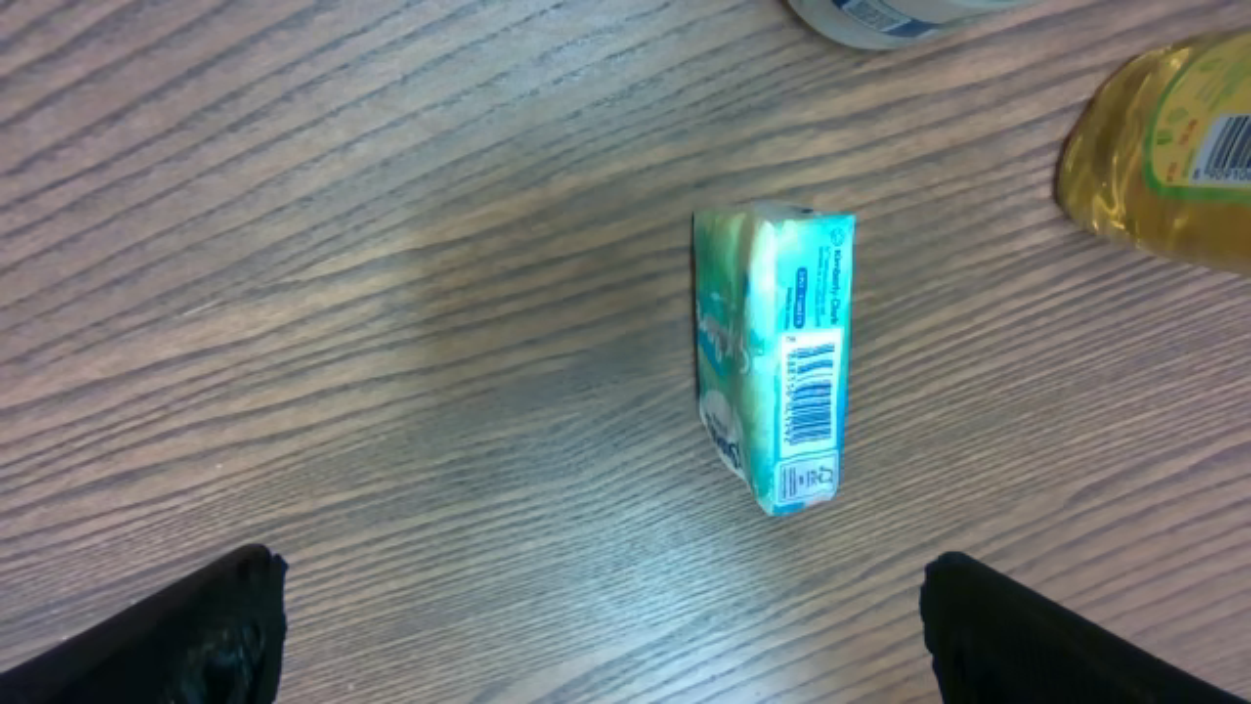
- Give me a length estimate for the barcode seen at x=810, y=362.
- 3.0 cm.
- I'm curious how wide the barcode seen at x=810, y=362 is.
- 1.3 cm.
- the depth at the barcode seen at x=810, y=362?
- 15.3 cm.
